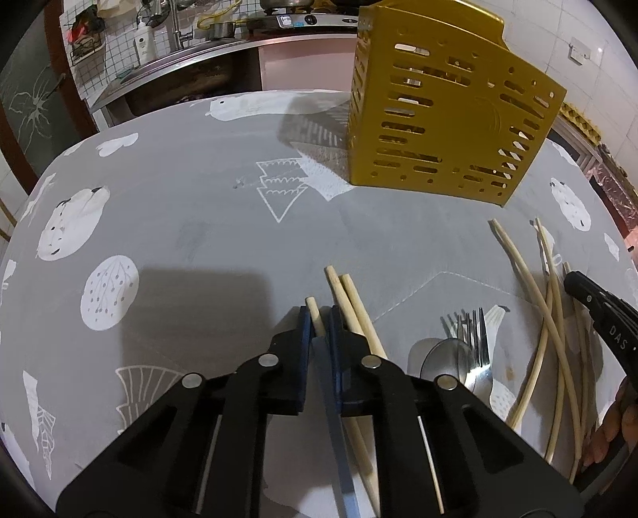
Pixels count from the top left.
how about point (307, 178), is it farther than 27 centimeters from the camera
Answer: No.
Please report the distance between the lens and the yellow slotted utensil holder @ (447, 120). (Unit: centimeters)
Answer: 12.5
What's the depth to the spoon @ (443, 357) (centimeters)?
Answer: 11.1
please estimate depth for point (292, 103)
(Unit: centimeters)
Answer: 23.7
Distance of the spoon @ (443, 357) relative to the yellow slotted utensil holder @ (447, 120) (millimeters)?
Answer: 142
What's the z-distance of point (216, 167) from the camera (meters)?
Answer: 0.181
